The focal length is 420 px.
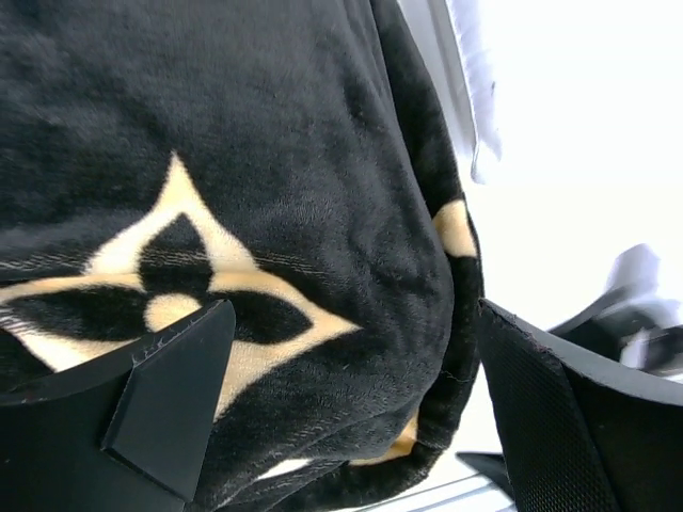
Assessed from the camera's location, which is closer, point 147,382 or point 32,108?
point 147,382

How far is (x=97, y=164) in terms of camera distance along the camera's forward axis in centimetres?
16.5

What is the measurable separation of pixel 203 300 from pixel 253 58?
11.2cm

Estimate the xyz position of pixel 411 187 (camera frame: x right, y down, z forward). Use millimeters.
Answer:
(39, -42, 253)

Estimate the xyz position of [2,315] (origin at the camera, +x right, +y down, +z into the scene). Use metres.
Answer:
(-0.132, 0.022, 0.158)

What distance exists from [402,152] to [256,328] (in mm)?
140

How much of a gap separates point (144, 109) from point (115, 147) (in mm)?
20

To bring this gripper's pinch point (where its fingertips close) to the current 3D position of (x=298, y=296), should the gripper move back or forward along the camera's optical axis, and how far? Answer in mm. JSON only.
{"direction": "forward", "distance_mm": 48}

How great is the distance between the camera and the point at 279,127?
19.5 centimetres

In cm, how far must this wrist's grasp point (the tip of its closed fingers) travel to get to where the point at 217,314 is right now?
4.5

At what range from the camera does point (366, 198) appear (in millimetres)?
227

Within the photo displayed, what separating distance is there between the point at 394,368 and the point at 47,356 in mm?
161

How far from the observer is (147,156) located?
170 millimetres

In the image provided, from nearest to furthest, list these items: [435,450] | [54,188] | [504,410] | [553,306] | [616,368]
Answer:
[616,368] < [504,410] < [54,188] < [435,450] < [553,306]

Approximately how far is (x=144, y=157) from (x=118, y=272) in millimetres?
48

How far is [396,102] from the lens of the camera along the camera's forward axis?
12.24 inches

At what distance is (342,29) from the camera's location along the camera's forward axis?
22.8cm

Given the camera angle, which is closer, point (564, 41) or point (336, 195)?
point (336, 195)

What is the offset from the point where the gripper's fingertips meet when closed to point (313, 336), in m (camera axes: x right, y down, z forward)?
(-0.017, 0.019, 0.053)

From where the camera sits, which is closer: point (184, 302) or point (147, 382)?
point (147, 382)

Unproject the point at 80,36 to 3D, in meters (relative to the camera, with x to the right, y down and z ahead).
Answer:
(-0.107, -0.088, 0.165)

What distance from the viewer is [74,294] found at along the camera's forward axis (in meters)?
0.165

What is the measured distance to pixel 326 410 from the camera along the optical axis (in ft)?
0.632

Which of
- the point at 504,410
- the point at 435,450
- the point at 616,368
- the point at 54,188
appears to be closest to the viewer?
the point at 616,368

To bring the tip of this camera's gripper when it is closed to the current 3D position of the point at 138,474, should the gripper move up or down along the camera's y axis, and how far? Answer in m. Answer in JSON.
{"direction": "down", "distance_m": 0.026}

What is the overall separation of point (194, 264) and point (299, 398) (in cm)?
7.5

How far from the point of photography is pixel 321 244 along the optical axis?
203mm
